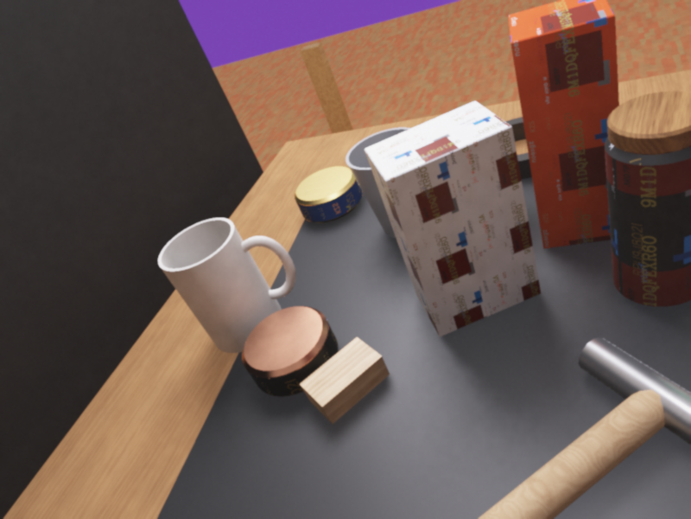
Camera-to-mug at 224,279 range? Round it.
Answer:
50 cm
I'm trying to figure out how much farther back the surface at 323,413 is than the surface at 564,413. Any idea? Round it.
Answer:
6 cm
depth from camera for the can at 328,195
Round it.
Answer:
67 cm
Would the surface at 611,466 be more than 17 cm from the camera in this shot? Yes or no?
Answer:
yes
